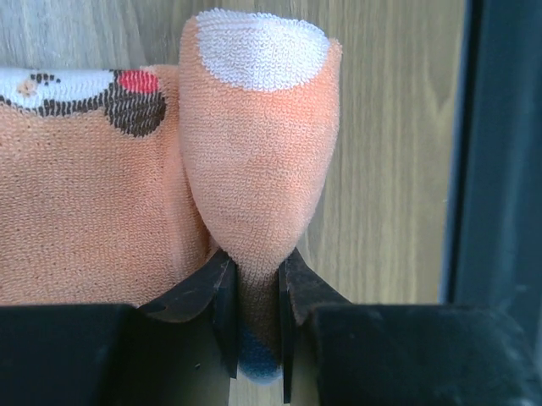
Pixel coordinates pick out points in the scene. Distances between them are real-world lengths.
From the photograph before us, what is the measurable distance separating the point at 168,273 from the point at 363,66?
0.144m

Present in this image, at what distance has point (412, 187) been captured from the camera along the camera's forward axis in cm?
20.9

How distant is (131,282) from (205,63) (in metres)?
0.088

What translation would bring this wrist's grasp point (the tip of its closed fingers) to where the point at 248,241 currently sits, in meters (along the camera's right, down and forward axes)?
(-0.003, -0.005, -0.037)

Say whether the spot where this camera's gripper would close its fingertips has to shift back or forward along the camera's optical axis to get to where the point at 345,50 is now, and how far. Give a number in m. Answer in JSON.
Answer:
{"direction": "forward", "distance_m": 0.020}

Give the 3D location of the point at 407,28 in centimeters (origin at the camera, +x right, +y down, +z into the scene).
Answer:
(7.6, -10.2, 18.6)

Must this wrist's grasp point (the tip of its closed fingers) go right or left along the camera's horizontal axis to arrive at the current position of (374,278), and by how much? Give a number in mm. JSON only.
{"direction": "right", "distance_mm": 69}

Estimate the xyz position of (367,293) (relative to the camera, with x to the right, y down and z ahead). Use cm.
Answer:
(5.9, 5.3, 20.7)

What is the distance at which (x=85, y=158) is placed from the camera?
0.386ft

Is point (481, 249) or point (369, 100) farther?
point (481, 249)

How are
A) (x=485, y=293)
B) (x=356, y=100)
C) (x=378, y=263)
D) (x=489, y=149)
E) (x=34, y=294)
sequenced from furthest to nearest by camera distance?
(x=485, y=293) → (x=489, y=149) → (x=378, y=263) → (x=356, y=100) → (x=34, y=294)

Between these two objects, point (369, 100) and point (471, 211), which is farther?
point (471, 211)

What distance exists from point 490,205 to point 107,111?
263 mm

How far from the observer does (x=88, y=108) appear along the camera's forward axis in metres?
0.113

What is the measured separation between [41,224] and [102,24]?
7.7 cm

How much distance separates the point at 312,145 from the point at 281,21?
0.128 ft

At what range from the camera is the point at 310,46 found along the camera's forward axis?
0.345 feet

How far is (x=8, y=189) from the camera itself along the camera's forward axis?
4.37 inches

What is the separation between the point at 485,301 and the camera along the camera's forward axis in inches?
10.51

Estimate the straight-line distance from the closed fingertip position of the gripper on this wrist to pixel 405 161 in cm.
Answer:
11.1

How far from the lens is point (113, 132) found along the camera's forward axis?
0.119 m

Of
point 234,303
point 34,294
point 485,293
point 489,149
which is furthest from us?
point 485,293

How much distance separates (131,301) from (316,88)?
0.109m

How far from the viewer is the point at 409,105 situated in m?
0.197

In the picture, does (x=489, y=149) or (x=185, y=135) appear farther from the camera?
(x=489, y=149)

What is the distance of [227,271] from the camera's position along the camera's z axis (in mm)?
101

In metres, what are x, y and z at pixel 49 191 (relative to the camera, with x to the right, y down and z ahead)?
(-0.079, -0.006, 0.116)
